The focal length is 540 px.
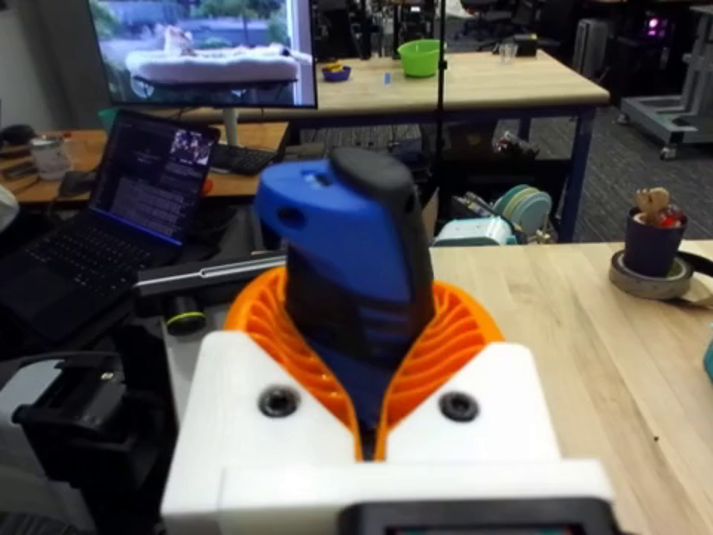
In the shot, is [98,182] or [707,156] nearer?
[98,182]

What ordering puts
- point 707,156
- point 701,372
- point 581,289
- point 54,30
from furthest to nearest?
point 707,156
point 54,30
point 581,289
point 701,372

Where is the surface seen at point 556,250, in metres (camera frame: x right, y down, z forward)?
(0.325, -0.028, 0.889)

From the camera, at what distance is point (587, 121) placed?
199.4cm

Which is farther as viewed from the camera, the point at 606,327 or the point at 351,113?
the point at 351,113

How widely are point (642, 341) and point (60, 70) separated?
329.6 centimetres

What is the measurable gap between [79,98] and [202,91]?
2064 mm

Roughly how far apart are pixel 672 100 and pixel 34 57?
4.140m

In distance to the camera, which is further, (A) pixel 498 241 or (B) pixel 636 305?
(A) pixel 498 241

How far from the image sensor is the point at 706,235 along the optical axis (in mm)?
2557

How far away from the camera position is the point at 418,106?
1.956 m

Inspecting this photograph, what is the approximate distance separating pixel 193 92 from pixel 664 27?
13.161ft

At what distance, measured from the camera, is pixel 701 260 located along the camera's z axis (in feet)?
2.589

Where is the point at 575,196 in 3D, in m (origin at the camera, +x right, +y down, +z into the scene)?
(0.872, -0.282, 2.169)

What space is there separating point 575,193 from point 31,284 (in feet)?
6.279

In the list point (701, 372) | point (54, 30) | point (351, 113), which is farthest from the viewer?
point (54, 30)

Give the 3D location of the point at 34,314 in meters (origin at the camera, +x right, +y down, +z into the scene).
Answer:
(-0.514, 0.075, 0.864)

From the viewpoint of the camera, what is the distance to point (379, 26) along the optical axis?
14.790ft

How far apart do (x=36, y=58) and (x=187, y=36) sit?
2054 millimetres

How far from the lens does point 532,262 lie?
0.859 metres

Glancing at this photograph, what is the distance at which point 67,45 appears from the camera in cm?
292.3

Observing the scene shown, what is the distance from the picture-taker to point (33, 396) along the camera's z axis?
360 millimetres

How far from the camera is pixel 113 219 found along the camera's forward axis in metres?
1.019
